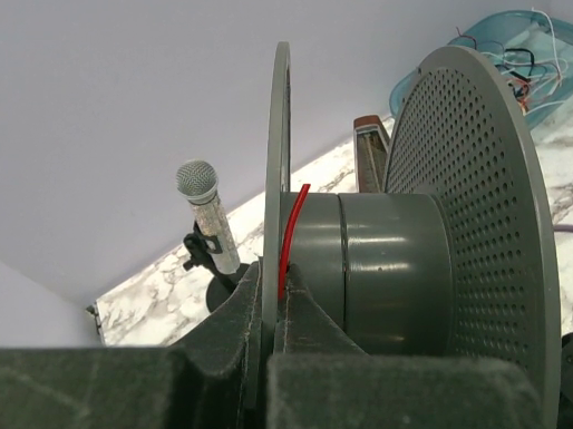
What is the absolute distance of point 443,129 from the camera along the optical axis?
17.5cm

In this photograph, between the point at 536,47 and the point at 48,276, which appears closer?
the point at 48,276

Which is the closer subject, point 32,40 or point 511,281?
point 511,281

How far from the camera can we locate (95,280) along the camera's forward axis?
87.7 centimetres

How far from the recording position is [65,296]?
34.21 inches

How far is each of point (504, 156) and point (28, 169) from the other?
2.340 ft

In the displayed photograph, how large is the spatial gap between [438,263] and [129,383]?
0.493 feet

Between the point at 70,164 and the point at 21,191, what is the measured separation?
8.5 centimetres

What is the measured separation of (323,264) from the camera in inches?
6.44

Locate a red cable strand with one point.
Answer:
(291, 227)

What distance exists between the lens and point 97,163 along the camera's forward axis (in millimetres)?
717

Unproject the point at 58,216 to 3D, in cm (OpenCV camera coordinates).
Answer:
(-38.8, 0.4, 74.8)

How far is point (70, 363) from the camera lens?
34 millimetres

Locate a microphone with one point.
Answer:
(204,210)

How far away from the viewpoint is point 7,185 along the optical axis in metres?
0.674

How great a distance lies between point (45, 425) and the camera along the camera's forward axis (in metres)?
0.031

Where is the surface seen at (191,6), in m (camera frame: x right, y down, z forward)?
(-0.136, -0.298, 0.623)

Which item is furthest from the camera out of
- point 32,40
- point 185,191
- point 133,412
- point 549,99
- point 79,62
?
point 549,99

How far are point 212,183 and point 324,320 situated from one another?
448mm
